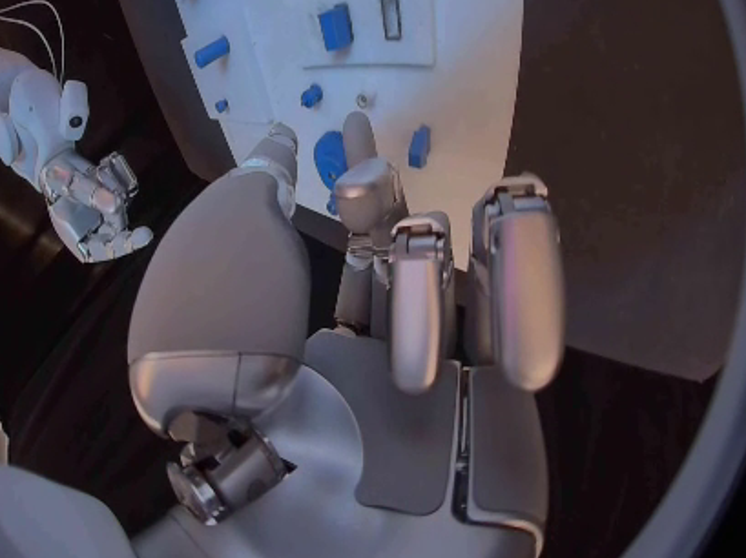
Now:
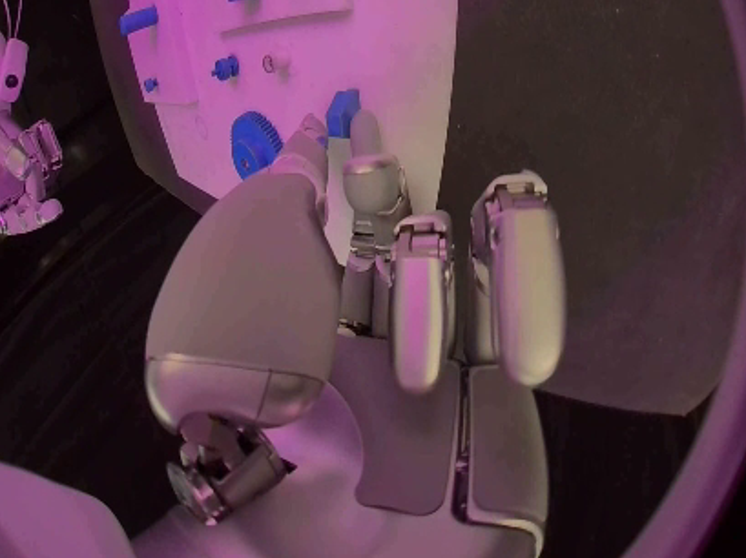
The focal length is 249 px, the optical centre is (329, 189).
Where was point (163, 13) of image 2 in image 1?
[234, 44]
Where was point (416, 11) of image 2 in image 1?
[487, 69]
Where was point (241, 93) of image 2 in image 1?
[324, 117]
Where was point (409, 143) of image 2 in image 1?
[477, 164]
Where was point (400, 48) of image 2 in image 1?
[473, 95]
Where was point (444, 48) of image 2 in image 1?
[506, 97]
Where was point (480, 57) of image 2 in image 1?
[533, 104]
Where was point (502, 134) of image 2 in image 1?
[546, 157]
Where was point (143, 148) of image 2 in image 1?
[200, 157]
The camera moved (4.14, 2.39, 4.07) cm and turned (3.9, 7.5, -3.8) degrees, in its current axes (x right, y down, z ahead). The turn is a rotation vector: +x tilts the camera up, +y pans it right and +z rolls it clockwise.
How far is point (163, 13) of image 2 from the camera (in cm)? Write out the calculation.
Same point in image 1: (234, 44)
Lens distortion: too large to triangulate
Depth ≈ 19.0 cm
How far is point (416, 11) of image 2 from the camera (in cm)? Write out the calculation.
Same point in image 1: (487, 69)
Lens distortion: too large to triangulate
Depth ≈ 10.3 cm
